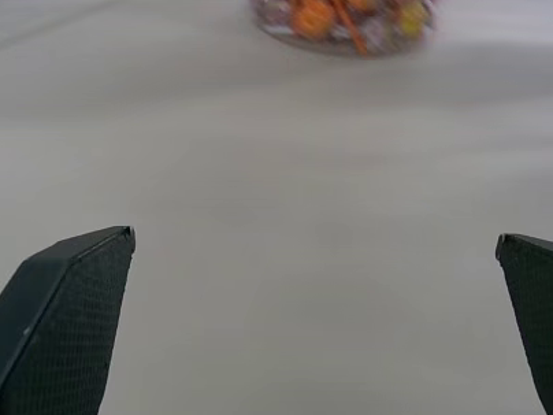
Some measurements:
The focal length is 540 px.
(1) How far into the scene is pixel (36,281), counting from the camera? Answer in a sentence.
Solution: That's 71 mm.
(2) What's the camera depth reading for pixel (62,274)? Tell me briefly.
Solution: Approximately 72 mm.
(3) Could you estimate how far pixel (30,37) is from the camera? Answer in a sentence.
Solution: I'd estimate 312 mm.
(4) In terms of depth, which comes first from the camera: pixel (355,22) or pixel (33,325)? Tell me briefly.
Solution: Should be pixel (33,325).
